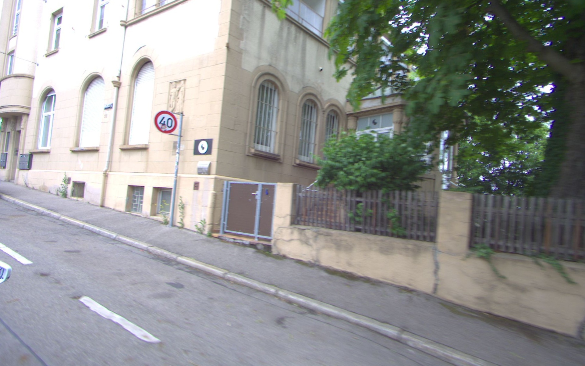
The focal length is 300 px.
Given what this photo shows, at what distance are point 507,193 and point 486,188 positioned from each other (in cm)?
47

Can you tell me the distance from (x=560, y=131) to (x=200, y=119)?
7.48 meters

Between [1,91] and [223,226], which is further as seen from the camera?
[1,91]

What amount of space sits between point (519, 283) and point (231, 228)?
18.7 ft

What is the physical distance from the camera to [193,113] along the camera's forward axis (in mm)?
8200

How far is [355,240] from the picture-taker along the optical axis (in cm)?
546

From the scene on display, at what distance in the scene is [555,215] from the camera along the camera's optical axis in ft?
13.4

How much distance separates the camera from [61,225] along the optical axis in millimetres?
7567

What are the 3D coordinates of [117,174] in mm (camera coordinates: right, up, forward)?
(-5795, 546, 9863)

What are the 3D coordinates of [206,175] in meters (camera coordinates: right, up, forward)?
(-2.24, 0.40, 7.69)

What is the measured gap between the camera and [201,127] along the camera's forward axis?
8008 millimetres

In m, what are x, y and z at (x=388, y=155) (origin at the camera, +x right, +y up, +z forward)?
(1.56, 0.57, 4.96)

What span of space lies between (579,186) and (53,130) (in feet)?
55.4

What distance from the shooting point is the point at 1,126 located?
57.1ft

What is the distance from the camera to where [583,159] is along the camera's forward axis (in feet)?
14.5

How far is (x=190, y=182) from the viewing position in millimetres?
7944

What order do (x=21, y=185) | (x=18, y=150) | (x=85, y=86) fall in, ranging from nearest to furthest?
1. (x=85, y=86)
2. (x=21, y=185)
3. (x=18, y=150)

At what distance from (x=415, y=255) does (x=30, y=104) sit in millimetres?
18027

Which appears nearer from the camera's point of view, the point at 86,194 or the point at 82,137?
the point at 86,194

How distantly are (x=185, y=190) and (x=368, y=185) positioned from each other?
4971 mm

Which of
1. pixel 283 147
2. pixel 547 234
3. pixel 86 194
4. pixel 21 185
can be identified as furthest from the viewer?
pixel 21 185

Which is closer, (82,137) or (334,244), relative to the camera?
(334,244)

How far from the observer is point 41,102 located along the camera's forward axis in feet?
44.9
